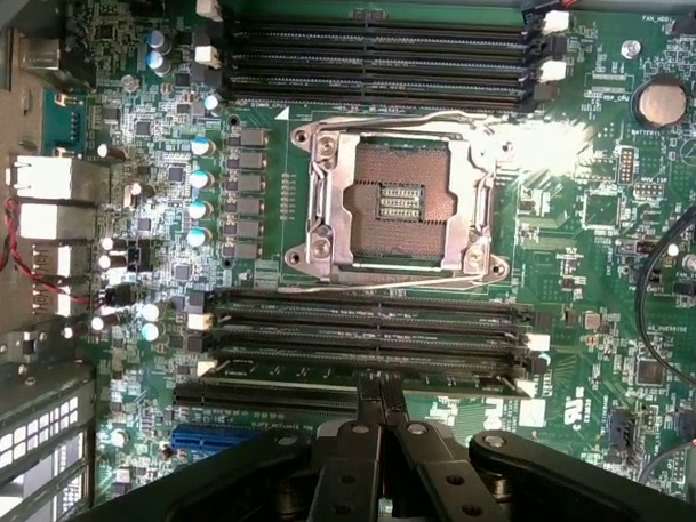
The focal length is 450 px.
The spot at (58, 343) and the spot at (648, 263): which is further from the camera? The spot at (58, 343) sits farther back.
